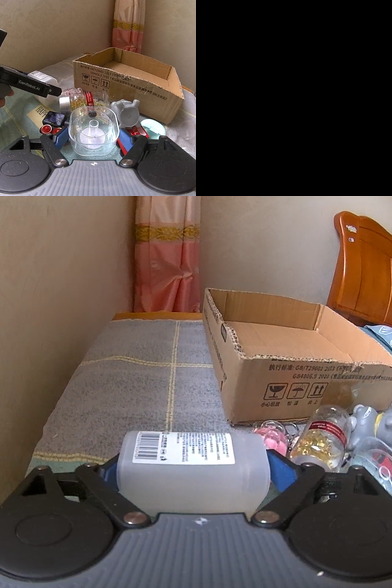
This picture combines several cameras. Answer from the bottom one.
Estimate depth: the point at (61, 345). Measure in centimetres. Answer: 33.2
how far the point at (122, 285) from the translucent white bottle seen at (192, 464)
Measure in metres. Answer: 0.678
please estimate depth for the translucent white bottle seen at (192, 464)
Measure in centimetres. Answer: 10.4
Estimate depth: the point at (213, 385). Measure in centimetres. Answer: 26.4
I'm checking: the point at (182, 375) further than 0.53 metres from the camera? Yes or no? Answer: no
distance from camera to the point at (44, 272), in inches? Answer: 9.4
